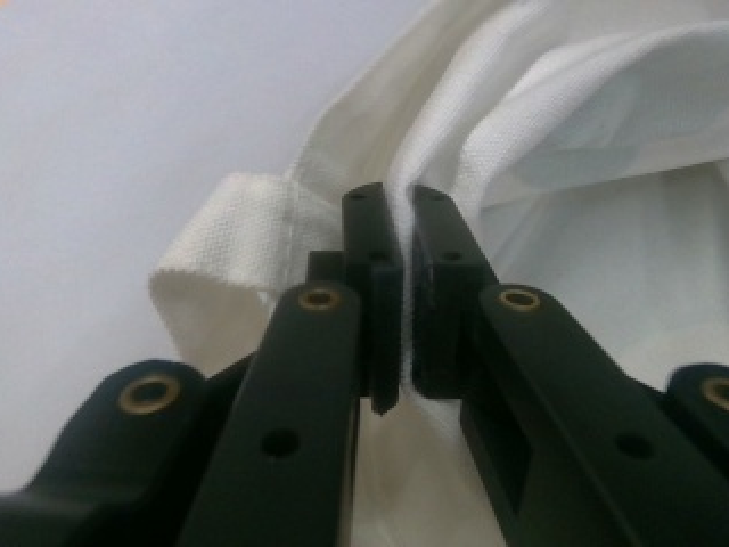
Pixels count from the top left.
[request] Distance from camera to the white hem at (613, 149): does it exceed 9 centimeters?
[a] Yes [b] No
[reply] a
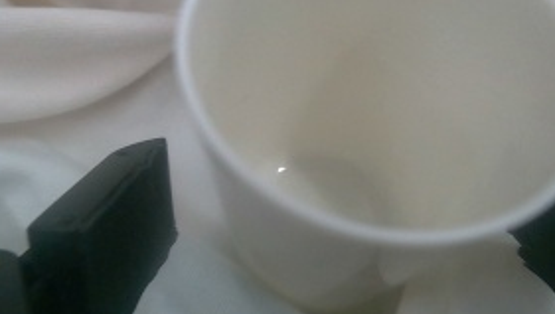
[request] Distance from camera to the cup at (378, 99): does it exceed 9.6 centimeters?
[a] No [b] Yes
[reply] b
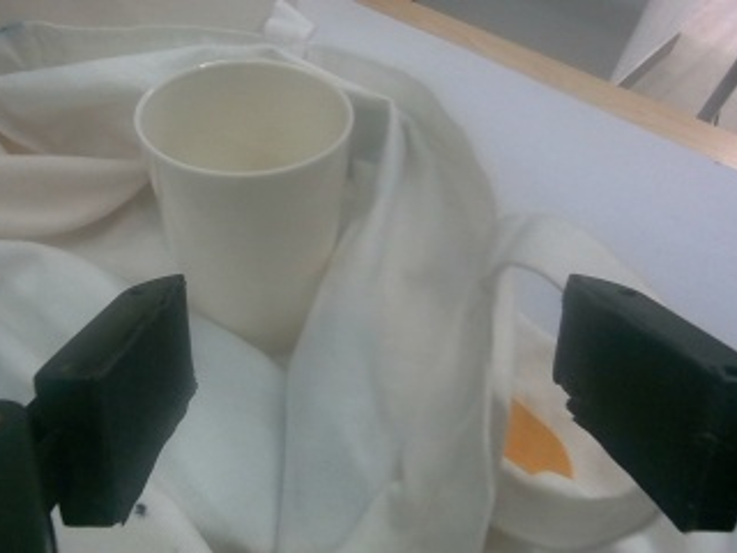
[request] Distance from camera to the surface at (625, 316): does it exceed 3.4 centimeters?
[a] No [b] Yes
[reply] b
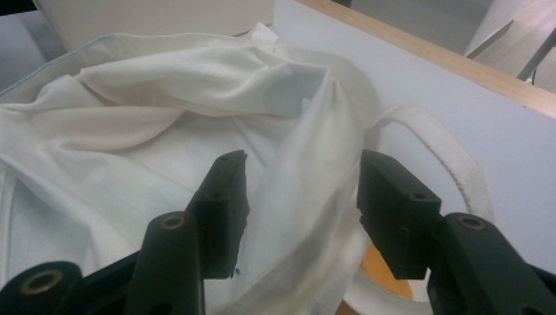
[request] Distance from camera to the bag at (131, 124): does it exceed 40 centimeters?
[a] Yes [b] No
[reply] b
